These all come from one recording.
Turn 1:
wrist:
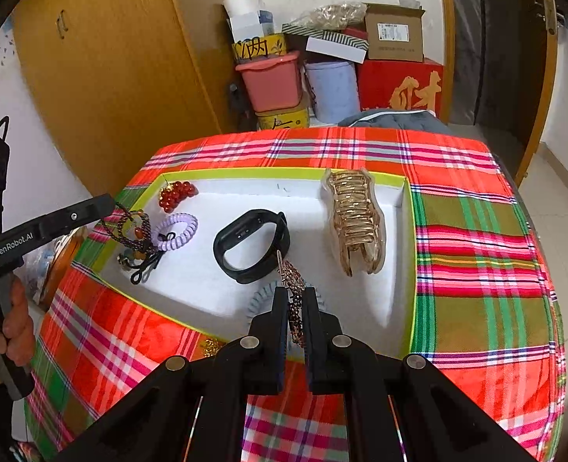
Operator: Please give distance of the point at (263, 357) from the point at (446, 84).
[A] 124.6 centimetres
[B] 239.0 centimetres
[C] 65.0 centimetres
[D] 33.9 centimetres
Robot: [A] 124.6 centimetres
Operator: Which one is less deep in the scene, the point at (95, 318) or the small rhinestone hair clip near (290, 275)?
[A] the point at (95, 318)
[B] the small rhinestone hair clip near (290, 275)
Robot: [B] the small rhinestone hair clip near (290, 275)
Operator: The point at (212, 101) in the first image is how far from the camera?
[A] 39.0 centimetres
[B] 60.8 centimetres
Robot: [B] 60.8 centimetres
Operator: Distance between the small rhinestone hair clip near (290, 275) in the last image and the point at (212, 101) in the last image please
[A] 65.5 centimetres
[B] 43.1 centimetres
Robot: [A] 65.5 centimetres
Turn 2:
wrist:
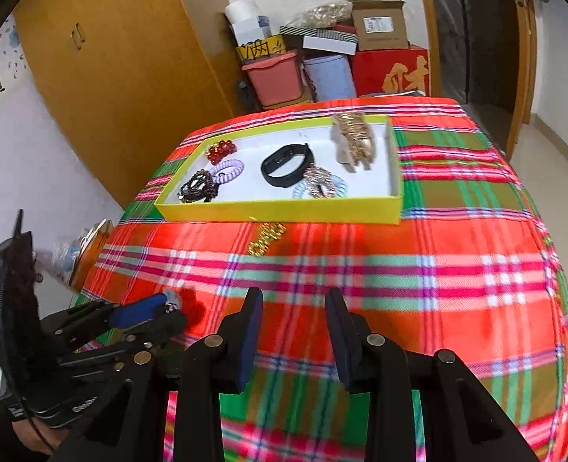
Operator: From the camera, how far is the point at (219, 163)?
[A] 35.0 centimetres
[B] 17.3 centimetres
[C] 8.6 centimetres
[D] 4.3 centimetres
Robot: [A] 35.0 centimetres
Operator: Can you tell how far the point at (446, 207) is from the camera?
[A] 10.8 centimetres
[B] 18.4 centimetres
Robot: [B] 18.4 centimetres
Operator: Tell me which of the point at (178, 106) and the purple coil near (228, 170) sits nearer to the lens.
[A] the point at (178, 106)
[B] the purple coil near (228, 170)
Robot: [B] the purple coil near (228, 170)
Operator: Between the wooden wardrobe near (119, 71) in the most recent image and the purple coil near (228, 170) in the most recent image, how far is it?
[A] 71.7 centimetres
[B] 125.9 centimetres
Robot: [A] 71.7 centimetres
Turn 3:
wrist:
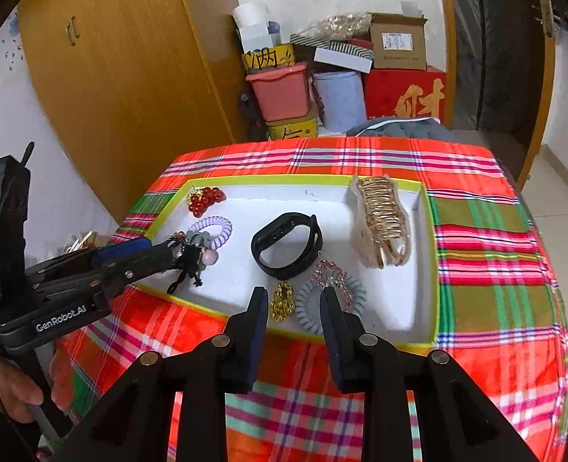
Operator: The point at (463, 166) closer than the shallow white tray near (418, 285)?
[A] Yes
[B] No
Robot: [B] No
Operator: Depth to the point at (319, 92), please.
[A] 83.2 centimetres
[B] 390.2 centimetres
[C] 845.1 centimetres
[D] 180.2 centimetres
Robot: [A] 83.2 centimetres
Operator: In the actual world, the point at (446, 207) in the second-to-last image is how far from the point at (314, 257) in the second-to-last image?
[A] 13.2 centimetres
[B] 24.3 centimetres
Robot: [A] 13.2 centimetres
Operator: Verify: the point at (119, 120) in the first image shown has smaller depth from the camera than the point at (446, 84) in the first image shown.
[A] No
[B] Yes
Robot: [B] Yes
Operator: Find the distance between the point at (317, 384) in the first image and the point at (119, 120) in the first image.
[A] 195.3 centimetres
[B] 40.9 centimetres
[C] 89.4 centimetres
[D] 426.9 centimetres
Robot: [C] 89.4 centimetres
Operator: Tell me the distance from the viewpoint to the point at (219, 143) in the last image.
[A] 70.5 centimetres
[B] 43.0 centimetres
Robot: [A] 70.5 centimetres
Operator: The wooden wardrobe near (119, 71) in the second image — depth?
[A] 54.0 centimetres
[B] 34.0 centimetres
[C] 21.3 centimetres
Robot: [A] 54.0 centimetres
